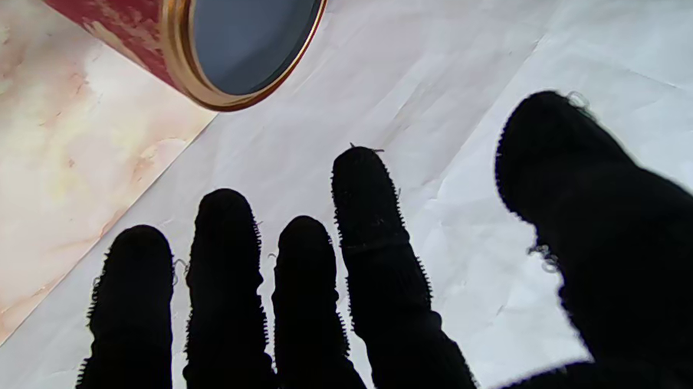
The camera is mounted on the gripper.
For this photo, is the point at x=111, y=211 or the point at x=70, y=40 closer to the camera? point at x=70, y=40
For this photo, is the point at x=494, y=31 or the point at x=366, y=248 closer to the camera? point at x=366, y=248
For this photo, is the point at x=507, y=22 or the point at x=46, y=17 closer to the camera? point at x=46, y=17
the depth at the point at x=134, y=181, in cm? 40.6
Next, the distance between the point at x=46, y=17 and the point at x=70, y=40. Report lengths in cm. 2.2
